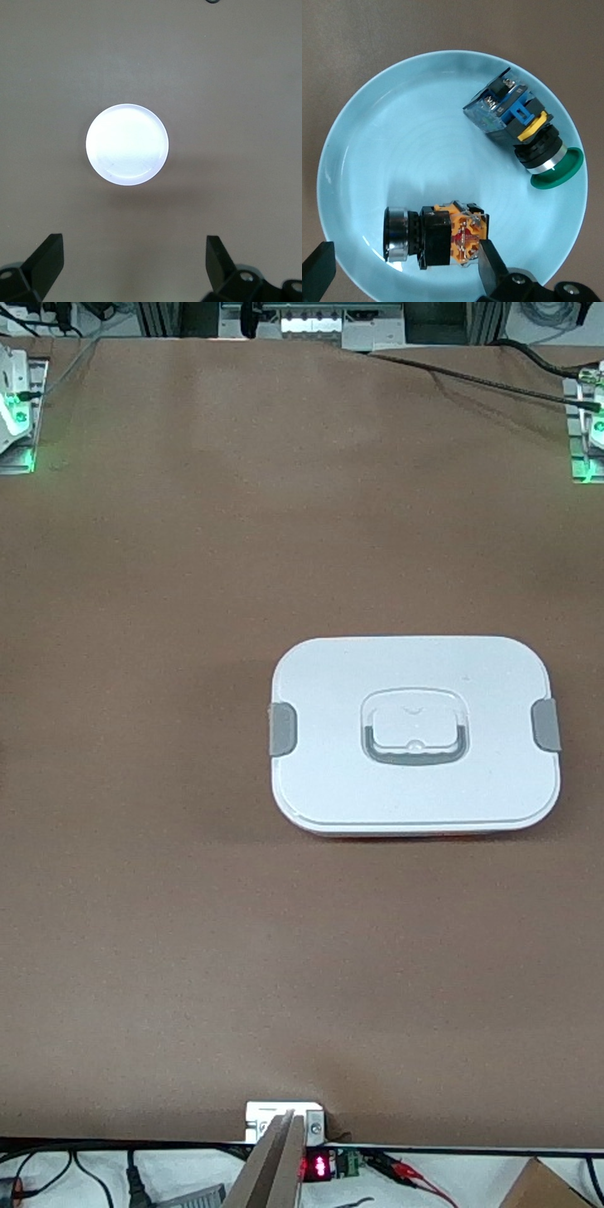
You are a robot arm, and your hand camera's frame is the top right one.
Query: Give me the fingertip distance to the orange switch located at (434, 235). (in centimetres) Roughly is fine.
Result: 3 cm
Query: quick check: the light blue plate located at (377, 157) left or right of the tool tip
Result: left
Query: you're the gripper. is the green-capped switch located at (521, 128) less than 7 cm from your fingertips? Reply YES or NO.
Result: NO
